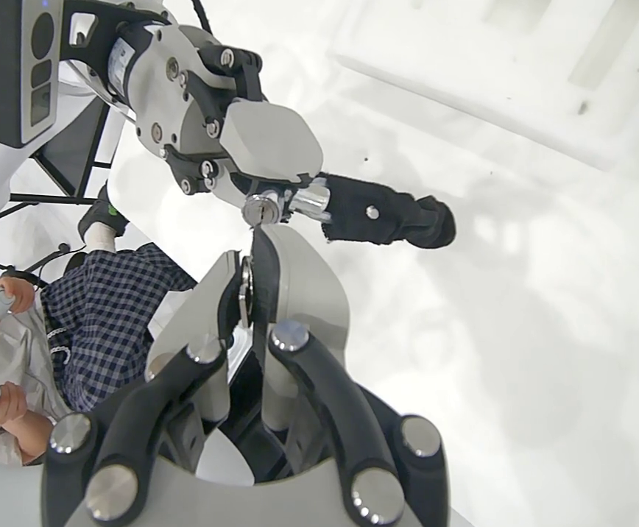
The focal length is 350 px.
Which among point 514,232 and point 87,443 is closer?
point 87,443

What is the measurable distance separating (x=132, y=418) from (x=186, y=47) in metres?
0.18

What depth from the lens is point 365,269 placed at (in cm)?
45.5

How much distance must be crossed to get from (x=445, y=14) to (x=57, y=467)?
459 mm

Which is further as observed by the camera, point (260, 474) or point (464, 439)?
point (260, 474)

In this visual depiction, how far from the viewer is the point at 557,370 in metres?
0.38

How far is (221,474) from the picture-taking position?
0.49 metres

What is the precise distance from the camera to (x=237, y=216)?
52.6cm

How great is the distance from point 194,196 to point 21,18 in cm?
45.5

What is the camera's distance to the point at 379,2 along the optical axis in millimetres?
382

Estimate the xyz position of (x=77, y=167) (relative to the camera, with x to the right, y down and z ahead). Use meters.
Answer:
(-0.746, -0.299, 0.958)

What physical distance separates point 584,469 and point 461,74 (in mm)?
415

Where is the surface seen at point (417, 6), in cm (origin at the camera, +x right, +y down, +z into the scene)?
(10.5, -27.4, 37.0)

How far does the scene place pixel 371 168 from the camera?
1.442ft

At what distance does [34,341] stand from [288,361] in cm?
93.4

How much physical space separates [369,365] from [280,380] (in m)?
0.40

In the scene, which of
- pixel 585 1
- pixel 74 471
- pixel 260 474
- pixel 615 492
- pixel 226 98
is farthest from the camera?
pixel 260 474

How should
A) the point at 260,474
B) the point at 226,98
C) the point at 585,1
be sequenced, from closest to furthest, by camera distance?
the point at 226,98
the point at 585,1
the point at 260,474

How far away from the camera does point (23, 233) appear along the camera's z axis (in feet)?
6.24

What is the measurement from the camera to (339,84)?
1.451 ft

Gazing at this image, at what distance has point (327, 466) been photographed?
0.06m

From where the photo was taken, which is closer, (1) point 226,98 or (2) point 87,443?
(2) point 87,443

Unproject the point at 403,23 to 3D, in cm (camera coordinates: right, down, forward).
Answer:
(9.1, -26.0, 37.6)
